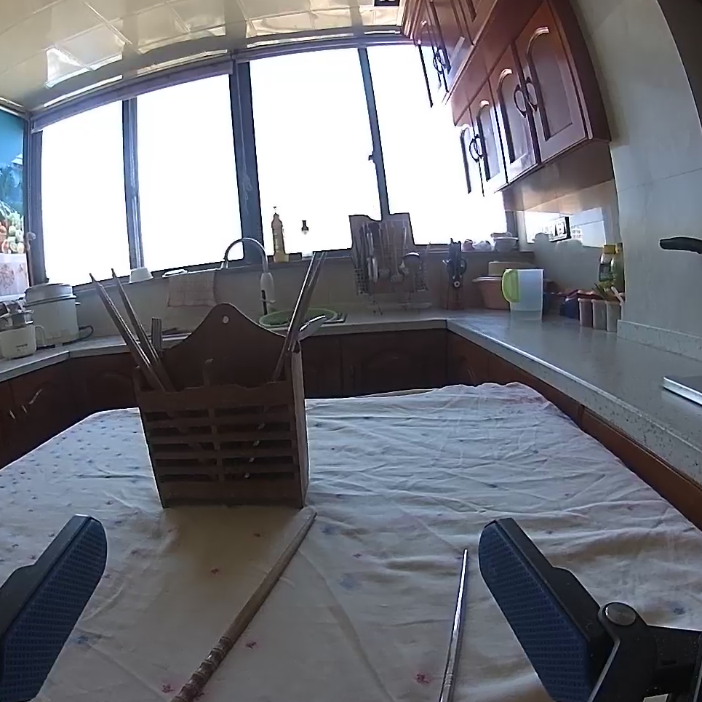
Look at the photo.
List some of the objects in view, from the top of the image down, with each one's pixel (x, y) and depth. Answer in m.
knife rack: [386, 260], 1.725 m
white rice cooker: [53, 307], 1.866 m
brown wooden utensil holder: [218, 444], 0.395 m

